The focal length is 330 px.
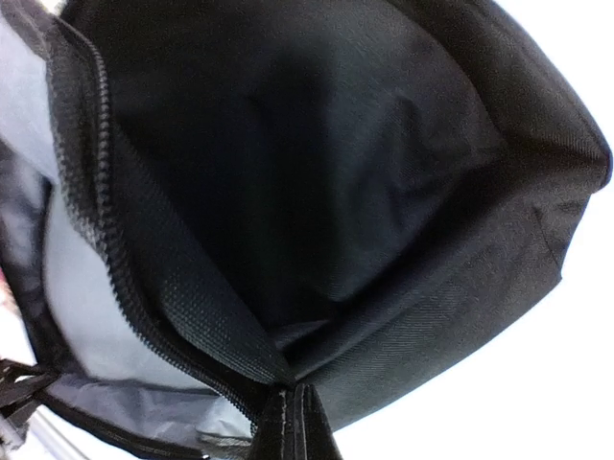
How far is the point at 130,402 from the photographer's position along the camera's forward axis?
0.697 ft

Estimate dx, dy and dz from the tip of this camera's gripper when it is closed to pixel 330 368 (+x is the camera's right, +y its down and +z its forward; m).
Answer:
(0.014, 0.021, 0.068)

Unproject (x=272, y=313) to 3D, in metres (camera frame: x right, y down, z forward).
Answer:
(-0.014, 0.044, 0.169)

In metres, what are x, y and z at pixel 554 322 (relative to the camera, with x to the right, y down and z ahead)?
(0.137, 0.050, 0.138)

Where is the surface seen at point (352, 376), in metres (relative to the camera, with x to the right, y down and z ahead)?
(0.028, 0.077, 0.162)

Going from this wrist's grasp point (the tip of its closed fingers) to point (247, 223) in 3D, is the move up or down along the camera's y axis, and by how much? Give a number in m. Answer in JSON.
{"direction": "up", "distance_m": 0.055}

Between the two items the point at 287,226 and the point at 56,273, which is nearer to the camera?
the point at 287,226

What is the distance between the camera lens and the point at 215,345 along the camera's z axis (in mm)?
88

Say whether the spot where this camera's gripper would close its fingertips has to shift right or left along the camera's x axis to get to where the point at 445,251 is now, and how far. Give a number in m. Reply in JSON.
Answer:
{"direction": "right", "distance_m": 0.065}

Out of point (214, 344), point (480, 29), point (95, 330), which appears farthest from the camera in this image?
point (95, 330)

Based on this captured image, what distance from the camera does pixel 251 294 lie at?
170 mm

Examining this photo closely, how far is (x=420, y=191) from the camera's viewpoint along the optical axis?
15.0cm

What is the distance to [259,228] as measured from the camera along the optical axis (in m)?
0.166

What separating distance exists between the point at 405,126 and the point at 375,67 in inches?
1.22

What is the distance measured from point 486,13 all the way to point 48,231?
0.335 meters

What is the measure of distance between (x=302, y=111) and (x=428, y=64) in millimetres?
66

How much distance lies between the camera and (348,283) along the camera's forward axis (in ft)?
0.534

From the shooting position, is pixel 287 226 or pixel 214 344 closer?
pixel 214 344

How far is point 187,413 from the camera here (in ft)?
0.652

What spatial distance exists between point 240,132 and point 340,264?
82mm

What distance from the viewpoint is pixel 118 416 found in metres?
0.204

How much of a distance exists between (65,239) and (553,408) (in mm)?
359

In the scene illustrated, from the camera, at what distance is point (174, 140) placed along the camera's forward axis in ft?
0.536

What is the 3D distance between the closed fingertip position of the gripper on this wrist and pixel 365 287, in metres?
0.075

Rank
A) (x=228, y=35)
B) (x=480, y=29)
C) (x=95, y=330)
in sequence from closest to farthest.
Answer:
(x=480, y=29) < (x=228, y=35) < (x=95, y=330)

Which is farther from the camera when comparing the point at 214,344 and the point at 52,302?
the point at 52,302

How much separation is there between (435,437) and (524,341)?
7.8 cm
